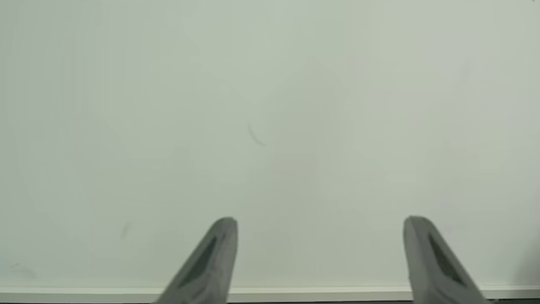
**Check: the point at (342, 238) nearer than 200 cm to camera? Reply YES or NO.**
YES.

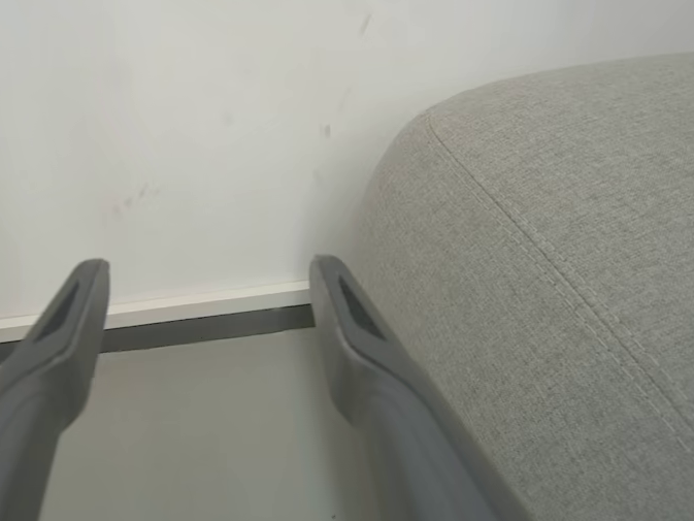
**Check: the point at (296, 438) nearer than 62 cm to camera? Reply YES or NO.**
YES.

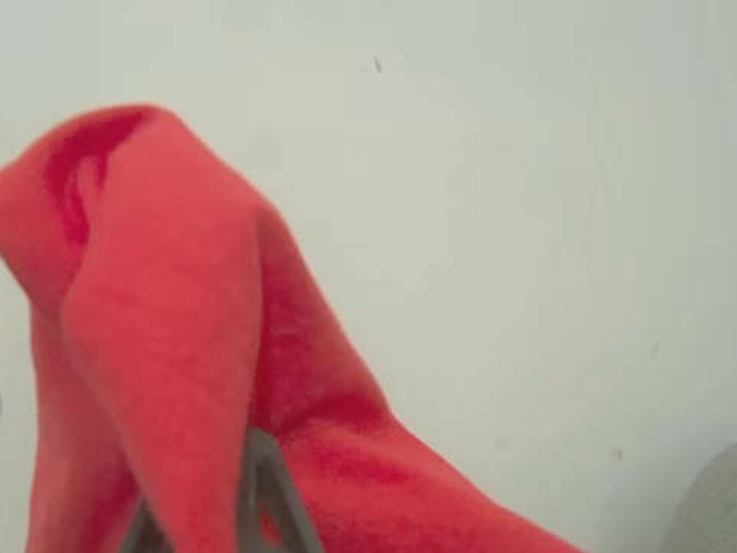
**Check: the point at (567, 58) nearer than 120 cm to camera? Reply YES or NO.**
YES.

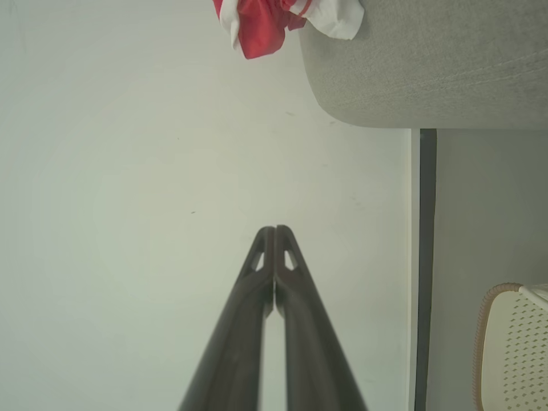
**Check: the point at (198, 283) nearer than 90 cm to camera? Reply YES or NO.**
YES.

